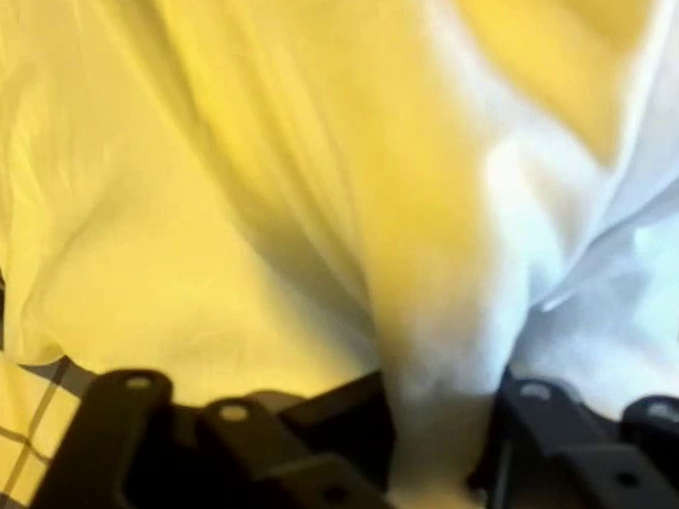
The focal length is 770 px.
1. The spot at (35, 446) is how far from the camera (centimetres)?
76.3 cm
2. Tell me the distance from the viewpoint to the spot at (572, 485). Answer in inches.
3.9 in
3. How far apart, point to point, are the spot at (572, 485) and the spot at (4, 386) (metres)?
0.750 m
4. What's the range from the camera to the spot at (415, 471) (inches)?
3.9 in
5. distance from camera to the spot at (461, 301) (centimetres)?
13.7 cm
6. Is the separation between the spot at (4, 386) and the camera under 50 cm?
no
